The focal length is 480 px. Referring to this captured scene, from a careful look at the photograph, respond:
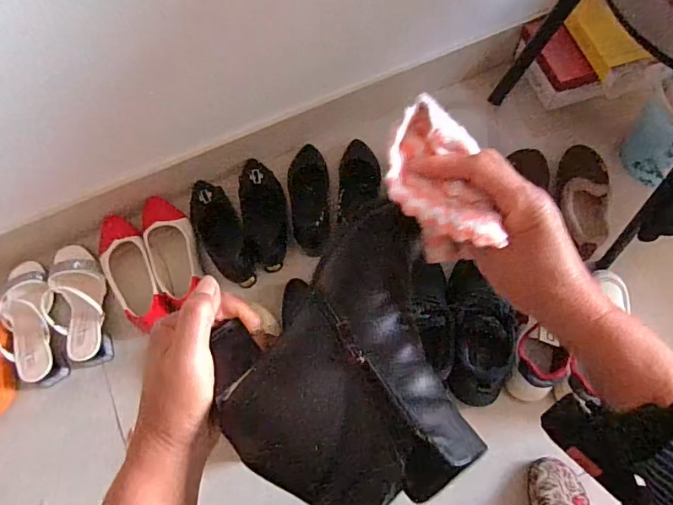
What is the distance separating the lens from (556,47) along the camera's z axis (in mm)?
962

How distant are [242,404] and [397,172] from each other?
18.2 cm

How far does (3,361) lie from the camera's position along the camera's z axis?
0.845m

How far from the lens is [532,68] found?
3.277ft

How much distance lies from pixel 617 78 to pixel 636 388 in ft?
2.757

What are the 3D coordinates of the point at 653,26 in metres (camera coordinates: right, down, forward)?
(0.384, -0.275, 0.557)

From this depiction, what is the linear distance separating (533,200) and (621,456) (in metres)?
0.172

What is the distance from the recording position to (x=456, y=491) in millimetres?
749

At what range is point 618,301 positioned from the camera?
0.777 m

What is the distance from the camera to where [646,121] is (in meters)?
0.851

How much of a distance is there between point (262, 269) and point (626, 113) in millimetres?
765

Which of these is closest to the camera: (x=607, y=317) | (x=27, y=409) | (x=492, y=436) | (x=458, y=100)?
(x=607, y=317)

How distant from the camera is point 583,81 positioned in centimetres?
94.6

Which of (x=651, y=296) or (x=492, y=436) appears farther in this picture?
(x=651, y=296)

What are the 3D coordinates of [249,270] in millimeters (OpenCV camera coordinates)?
(-157, 33, 892)

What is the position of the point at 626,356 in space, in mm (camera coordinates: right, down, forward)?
(172, 62, 273)

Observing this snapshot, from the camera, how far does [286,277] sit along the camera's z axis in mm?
892

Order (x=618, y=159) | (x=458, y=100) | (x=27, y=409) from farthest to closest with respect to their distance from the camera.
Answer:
(x=458, y=100) > (x=618, y=159) > (x=27, y=409)

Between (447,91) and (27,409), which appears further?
(447,91)

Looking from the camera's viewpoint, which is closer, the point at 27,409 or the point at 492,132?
the point at 27,409

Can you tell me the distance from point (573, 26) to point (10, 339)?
119.1cm

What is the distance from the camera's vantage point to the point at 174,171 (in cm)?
103.4

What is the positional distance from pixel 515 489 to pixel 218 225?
2.194 ft
